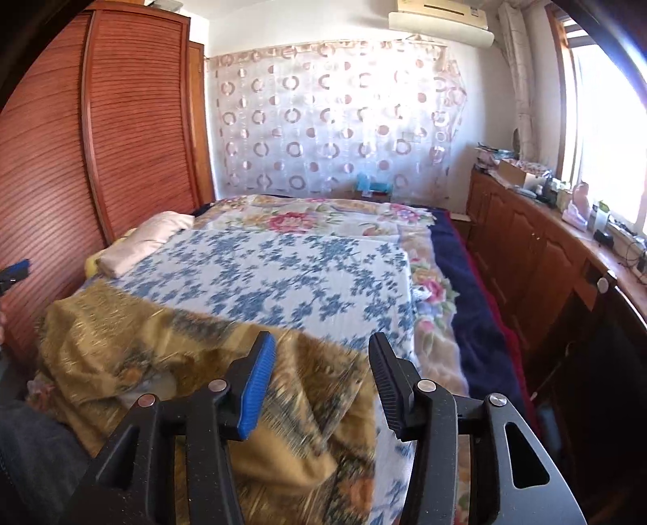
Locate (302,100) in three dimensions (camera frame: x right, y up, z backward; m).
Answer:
(-0.165, 1.463, -1.736)

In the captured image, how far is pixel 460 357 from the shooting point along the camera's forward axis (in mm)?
541

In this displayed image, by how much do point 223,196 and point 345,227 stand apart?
5.641 feet

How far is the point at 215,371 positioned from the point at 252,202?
148.9cm

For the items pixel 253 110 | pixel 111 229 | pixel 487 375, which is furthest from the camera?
pixel 253 110

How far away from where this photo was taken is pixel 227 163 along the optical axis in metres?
2.15

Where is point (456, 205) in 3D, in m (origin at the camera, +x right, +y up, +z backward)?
(1.184, 0.636, -1.969)

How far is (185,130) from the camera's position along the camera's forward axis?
1119 millimetres

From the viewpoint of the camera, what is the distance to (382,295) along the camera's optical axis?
0.34 m

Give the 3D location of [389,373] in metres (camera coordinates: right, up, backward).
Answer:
(0.023, -0.034, -0.082)

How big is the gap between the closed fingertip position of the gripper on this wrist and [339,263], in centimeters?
29.4

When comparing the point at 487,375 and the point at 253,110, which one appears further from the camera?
the point at 253,110

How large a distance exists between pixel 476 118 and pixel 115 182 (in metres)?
2.47

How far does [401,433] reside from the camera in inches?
2.45

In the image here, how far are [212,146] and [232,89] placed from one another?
60.6cm

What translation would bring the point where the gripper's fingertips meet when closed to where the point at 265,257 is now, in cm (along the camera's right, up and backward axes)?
(-10.1, 7.1, -31.1)

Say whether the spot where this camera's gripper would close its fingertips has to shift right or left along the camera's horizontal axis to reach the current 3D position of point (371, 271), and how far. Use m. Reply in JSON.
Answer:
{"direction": "right", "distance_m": 0.075}

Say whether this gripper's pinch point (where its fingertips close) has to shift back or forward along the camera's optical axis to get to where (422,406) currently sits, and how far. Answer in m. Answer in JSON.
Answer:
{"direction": "back", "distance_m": 0.062}

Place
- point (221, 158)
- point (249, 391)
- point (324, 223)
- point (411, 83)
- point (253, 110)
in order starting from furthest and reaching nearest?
point (221, 158), point (253, 110), point (411, 83), point (324, 223), point (249, 391)

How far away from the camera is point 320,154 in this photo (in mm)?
1990

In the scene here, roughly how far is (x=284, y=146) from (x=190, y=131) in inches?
38.75

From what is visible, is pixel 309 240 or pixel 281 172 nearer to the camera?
pixel 309 240

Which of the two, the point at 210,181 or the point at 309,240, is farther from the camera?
the point at 210,181

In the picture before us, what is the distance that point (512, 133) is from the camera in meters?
1.46

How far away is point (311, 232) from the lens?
115.0 cm

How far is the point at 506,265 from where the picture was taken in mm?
1259

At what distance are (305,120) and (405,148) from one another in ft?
2.81
